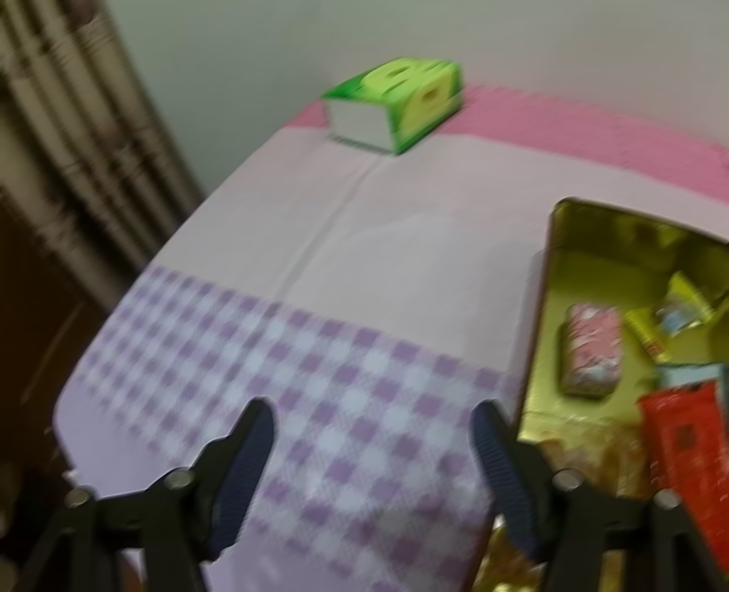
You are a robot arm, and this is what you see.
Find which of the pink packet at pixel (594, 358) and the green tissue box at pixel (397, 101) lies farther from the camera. green tissue box
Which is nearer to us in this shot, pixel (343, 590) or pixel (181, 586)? pixel (181, 586)
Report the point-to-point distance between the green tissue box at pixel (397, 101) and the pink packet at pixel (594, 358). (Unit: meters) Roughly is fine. 0.27
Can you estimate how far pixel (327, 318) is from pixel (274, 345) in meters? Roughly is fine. 0.04
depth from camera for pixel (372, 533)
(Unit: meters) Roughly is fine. 0.16
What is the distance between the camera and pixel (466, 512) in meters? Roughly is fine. 0.16
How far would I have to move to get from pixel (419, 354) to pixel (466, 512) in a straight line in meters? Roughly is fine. 0.09
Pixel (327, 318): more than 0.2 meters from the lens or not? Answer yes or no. Yes
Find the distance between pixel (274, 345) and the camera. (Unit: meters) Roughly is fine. 0.24
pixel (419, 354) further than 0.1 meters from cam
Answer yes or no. Yes
